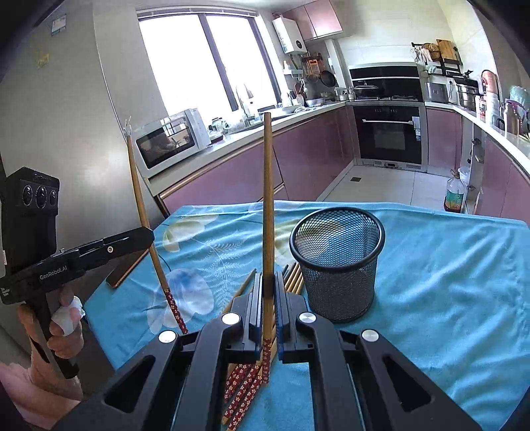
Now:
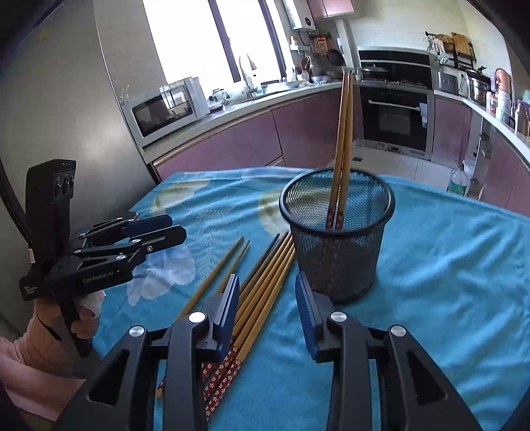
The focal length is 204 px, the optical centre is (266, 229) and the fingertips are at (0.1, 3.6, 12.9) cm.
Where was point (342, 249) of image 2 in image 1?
[342, 278]
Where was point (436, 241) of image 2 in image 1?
[430, 258]
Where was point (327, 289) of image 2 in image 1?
[332, 312]
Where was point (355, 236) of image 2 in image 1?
[351, 266]
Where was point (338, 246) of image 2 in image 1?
[338, 277]
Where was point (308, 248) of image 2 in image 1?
[314, 280]
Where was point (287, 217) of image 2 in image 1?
[296, 255]
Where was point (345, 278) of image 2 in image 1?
[347, 301]
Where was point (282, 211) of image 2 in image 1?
[291, 250]
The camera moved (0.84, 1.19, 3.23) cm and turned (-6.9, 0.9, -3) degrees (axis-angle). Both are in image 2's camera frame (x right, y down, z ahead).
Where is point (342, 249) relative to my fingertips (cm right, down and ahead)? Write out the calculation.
Match in image 1: (342, 278)
Lens distortion: small
Without the rotation = (342, 278) rotated by (6.9, -0.9, 3) degrees = (335, 256)
Parallax in x = 335 - 342 = -7 px, too small to triangulate
Depth: about 13.0 cm
Right of the camera: about 5.1 cm
Down from the camera: about 1.4 cm
From the fingertips = (right, down, depth) - fingertips = (5.1, 1.4, 13.0) - (0.1, 3.6, 12.9) = (5.0, -2.2, 0.1) cm
Would the fingertips close on that exact spot? no
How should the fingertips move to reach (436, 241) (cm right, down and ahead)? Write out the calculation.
Match in image 1: (430, 258)
Lens distortion: too large to triangulate
Depth: about 18.7 cm
Right of the camera: about 21.2 cm
Down from the camera: about 1.5 cm
From the fingertips = (right, down, depth) - fingertips = (21.2, 1.5, 18.7) - (0.1, 3.6, 12.9) = (21.1, -2.1, 5.8) cm
Would the fingertips close on that exact spot? no
